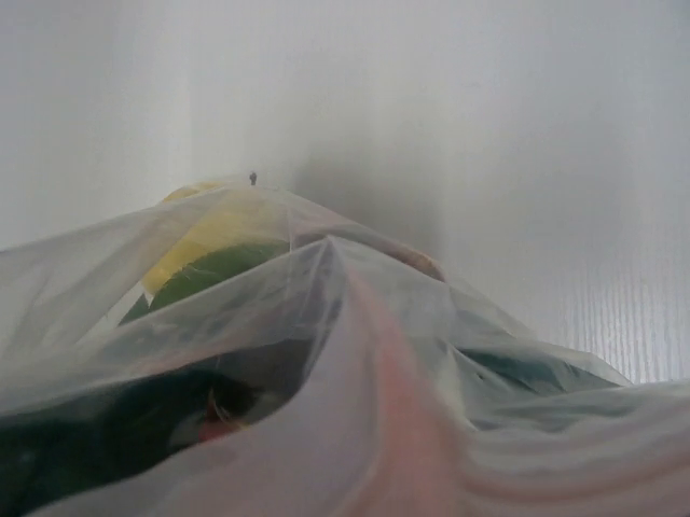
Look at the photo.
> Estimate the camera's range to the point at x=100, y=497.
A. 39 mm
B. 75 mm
B. 75 mm
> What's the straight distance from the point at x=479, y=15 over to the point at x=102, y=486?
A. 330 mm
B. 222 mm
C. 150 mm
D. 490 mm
A. 330 mm
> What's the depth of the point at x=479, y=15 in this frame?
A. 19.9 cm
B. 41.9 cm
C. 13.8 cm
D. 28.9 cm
D. 28.9 cm
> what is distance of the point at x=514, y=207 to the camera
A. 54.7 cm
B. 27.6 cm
B. 27.6 cm
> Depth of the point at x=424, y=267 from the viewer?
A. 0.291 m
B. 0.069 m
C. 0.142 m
A. 0.291 m
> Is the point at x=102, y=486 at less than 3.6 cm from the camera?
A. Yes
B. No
B. No
